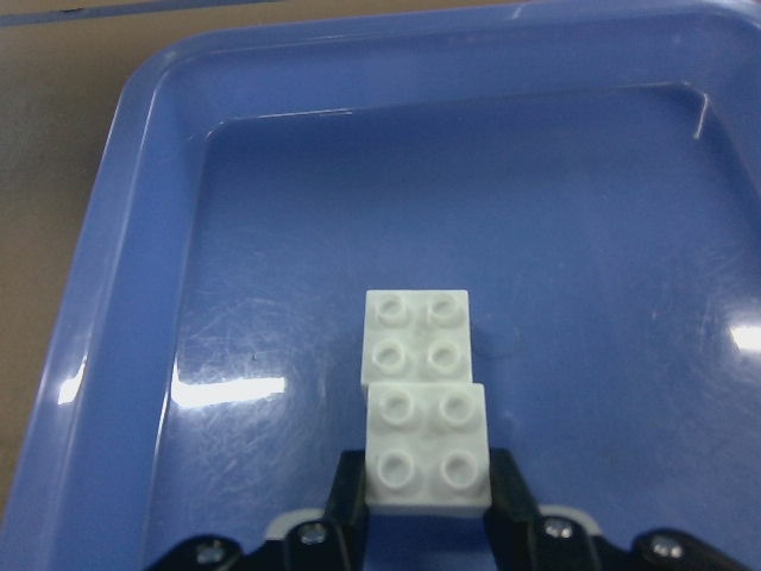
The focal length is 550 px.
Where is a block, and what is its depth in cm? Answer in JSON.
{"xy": [426, 451], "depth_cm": 14.4}
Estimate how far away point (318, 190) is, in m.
0.224
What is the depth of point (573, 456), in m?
0.164
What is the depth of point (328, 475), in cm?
16.6
